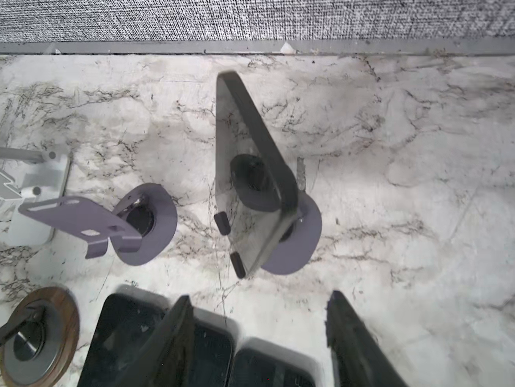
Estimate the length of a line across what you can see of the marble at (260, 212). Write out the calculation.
Physical span ≈ 30.0 cm
Edges: (260, 56), (260, 343)
Span in pixels = 343 - 56 = 287 px
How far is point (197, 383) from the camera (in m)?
0.221
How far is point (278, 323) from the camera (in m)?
0.230
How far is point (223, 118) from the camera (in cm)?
12.8
